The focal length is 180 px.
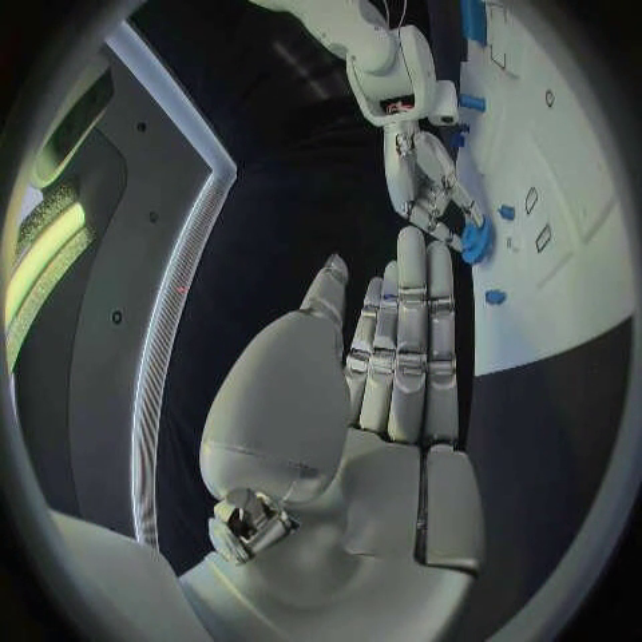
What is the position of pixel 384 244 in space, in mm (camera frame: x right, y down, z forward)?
(243, -250, 683)

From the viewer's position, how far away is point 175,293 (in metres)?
1.107

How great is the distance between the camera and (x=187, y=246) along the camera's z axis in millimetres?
1187

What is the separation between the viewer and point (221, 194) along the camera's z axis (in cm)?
139.7

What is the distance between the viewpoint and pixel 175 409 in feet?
2.946

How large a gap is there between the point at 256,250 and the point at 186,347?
0.710 meters

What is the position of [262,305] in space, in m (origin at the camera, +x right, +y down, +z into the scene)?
(-0.292, -0.061, 0.831)

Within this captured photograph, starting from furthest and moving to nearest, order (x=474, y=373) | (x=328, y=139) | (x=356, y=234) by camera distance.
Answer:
(x=328, y=139) → (x=356, y=234) → (x=474, y=373)

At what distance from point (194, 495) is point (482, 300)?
136.2 cm

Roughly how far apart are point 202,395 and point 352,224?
105.5cm

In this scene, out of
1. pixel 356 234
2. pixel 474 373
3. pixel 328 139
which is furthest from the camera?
pixel 328 139

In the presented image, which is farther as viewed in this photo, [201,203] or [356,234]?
[201,203]

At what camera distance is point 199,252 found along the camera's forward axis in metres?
1.269

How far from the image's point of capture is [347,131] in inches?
39.13

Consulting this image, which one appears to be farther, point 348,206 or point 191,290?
point 191,290

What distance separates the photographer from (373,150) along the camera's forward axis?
0.855m

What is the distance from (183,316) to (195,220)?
68.1 cm

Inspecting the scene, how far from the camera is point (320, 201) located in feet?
2.881

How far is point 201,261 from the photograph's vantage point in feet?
4.027

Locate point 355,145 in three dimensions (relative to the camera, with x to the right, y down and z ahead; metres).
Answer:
(0.193, -0.885, 0.920)

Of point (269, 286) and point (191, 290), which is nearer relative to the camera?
point (269, 286)

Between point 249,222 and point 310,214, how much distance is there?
484mm

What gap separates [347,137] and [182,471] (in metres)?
2.012
